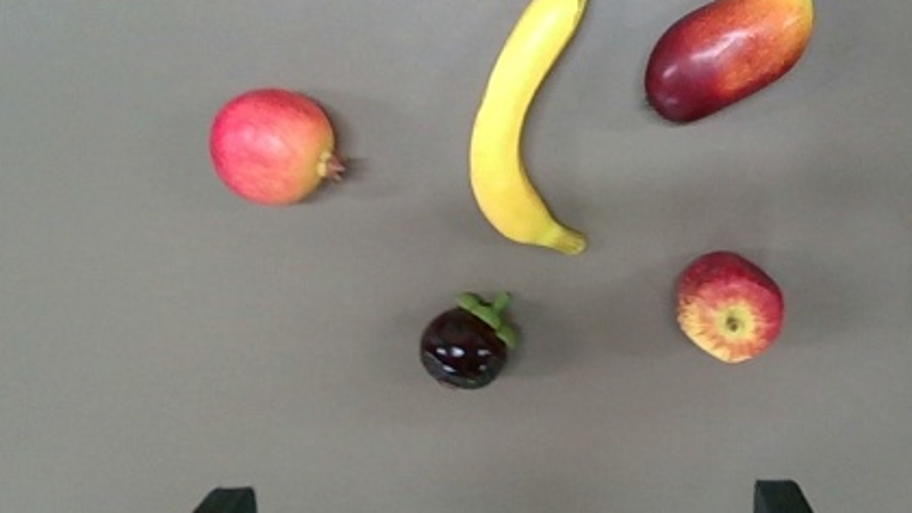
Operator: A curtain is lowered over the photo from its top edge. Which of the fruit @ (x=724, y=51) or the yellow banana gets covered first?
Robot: The fruit
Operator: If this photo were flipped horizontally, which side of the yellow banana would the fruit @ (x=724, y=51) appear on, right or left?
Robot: Left
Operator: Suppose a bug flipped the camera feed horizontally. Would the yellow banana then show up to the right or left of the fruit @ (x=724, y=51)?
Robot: Right
